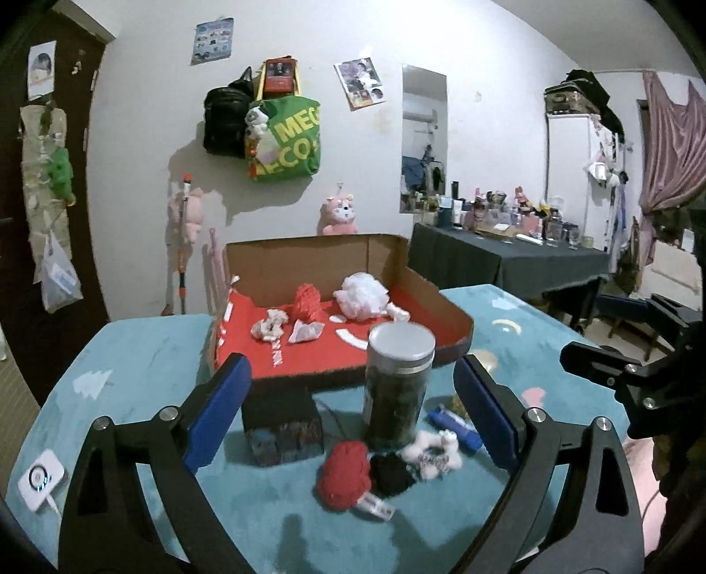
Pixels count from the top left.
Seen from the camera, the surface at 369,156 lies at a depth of 127.1 cm.
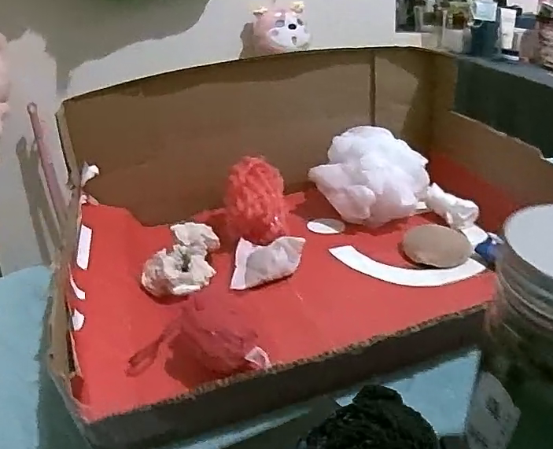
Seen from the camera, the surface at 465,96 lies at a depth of 116.2 cm.
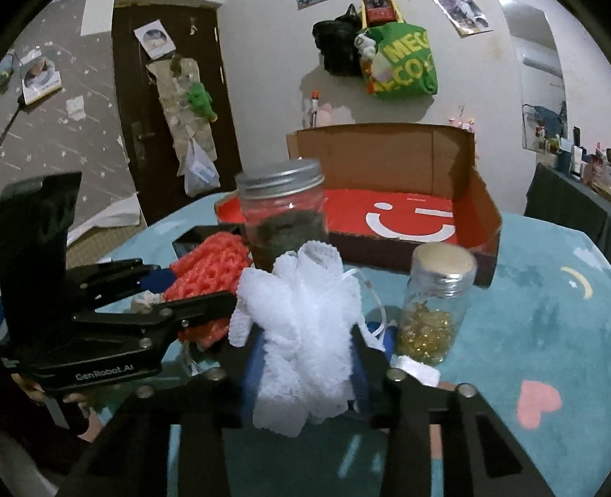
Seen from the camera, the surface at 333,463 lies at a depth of 9.6 cm.
